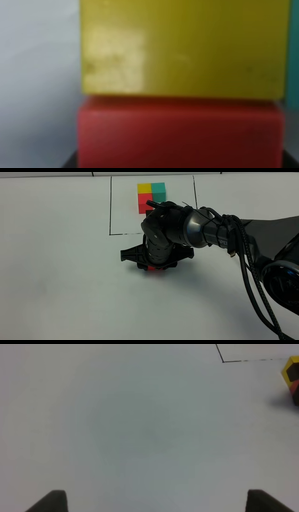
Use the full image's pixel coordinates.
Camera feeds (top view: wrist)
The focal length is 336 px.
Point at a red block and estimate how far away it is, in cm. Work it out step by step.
Pixel: (180, 157)
Edge pixels: (78, 155), (281, 155)
Apparent size = 281 - 78 = 203 px
Physical size ~ 4.9 cm
Depth = focal length * physical size / apparent size = 336 * 4.9 / 203 = 8.1 cm
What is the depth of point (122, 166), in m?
0.082
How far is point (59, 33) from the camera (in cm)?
11.5
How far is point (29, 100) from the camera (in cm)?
11.9
